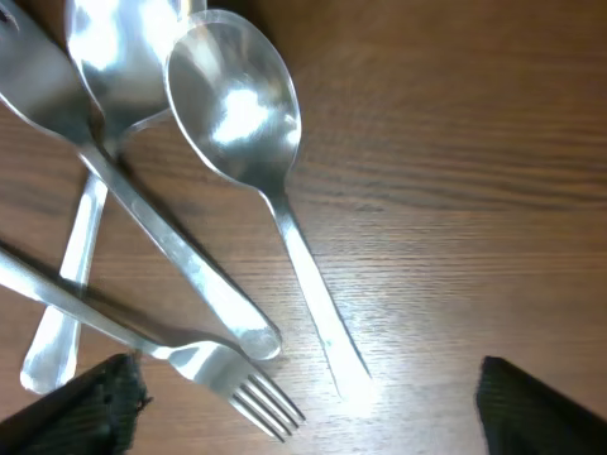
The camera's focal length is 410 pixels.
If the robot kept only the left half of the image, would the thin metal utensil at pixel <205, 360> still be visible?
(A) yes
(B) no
A
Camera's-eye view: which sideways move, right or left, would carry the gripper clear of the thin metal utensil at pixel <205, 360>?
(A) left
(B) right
B
